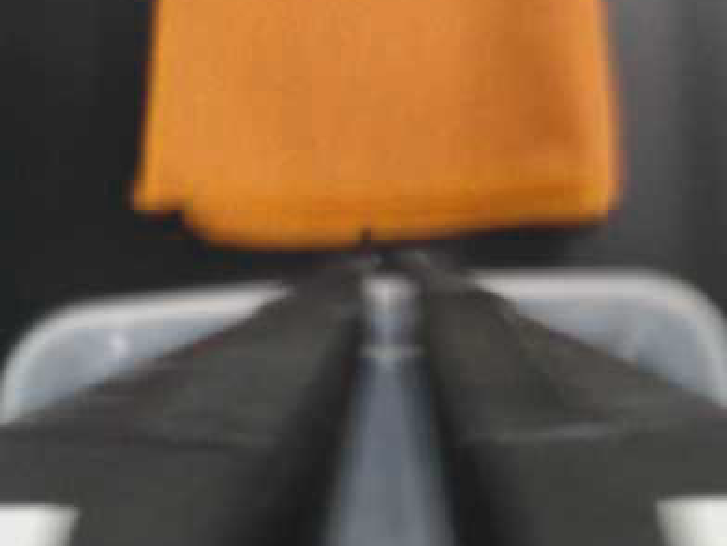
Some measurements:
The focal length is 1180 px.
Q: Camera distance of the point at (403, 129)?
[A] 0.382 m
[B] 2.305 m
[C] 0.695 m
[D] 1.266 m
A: A
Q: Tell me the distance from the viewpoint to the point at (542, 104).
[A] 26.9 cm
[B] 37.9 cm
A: B
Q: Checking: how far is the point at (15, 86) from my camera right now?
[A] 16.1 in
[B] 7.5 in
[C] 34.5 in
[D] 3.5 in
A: A
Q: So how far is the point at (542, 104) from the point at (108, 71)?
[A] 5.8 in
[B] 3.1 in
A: A
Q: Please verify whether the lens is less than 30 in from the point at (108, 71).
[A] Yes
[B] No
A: A
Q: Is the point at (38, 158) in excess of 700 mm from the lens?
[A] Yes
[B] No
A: B
